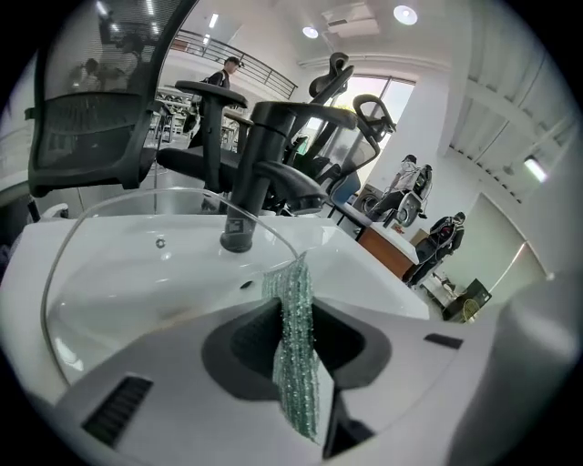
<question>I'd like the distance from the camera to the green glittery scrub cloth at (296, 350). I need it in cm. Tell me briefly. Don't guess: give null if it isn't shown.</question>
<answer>8.4 cm from the camera.</answer>
